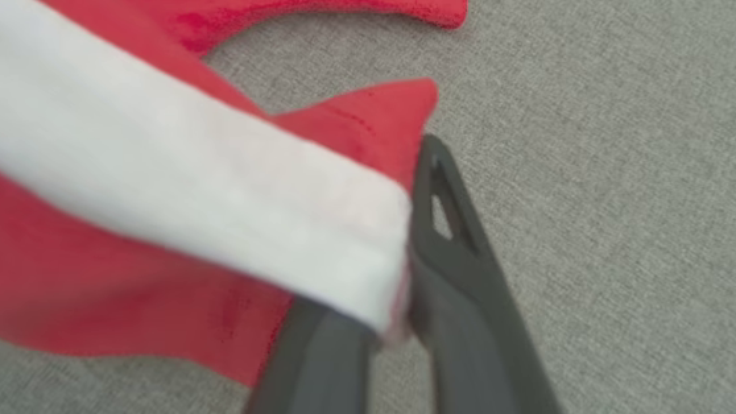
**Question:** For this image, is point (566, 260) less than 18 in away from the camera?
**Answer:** yes

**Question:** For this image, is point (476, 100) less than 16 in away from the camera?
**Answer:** yes

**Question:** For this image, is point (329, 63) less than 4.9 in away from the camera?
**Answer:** no

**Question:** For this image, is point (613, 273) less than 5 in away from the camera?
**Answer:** no

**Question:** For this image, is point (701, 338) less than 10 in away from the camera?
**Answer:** yes

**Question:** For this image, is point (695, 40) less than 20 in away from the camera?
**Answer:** yes

